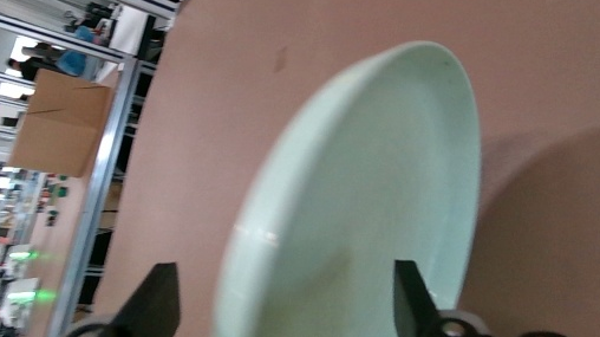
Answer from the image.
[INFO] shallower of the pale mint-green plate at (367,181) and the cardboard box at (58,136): The pale mint-green plate.
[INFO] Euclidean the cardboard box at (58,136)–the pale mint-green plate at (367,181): 184.6 cm.
